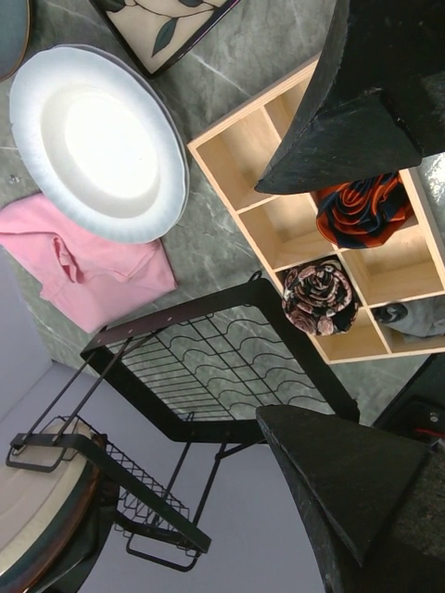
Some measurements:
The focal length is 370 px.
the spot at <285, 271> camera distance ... 39 cm
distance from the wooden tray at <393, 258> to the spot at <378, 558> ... 36 cm
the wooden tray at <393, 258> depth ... 38 cm
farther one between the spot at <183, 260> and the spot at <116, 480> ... the spot at <183, 260>
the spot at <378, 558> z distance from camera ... 7 cm
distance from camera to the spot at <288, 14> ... 29 cm
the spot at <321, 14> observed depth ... 28 cm
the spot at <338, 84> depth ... 7 cm
